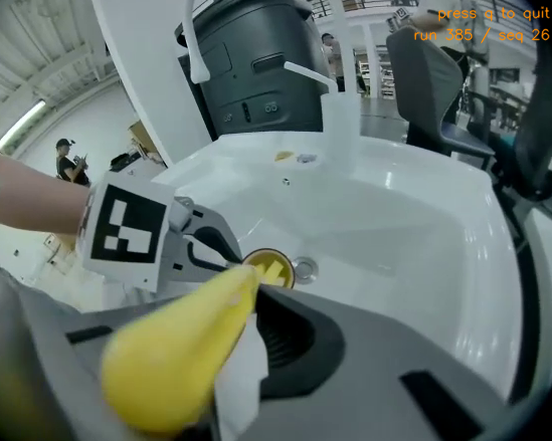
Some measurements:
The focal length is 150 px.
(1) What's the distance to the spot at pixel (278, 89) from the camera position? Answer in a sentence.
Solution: Relative to the camera, the spot at pixel (278, 89) sits at a depth of 44.0 cm.
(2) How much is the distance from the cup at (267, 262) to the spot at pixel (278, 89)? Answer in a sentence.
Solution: The 3D distance between the cup at (267, 262) and the spot at pixel (278, 89) comes to 57.7 cm.
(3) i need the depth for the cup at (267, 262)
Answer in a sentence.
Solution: Seen from the camera, the cup at (267, 262) lies at a depth of 21.3 cm.
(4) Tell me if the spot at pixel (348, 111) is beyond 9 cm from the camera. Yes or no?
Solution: yes
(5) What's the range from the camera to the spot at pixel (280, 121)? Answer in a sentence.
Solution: The spot at pixel (280, 121) sits 52.9 cm from the camera.
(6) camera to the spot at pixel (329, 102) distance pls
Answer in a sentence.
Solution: Relative to the camera, the spot at pixel (329, 102) sits at a depth of 16.7 cm.
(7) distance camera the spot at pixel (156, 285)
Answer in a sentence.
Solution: The camera sees the spot at pixel (156, 285) at a depth of 9.6 cm.
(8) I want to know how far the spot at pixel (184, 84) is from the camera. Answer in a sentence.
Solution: The distance from the camera to the spot at pixel (184, 84) is 45.7 cm.
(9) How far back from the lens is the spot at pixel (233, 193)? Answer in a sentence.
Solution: The distance from the camera to the spot at pixel (233, 193) comes out to 33.9 cm.
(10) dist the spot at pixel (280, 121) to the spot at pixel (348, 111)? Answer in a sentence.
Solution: The direct distance between the spot at pixel (280, 121) and the spot at pixel (348, 111) works out to 44.7 cm.
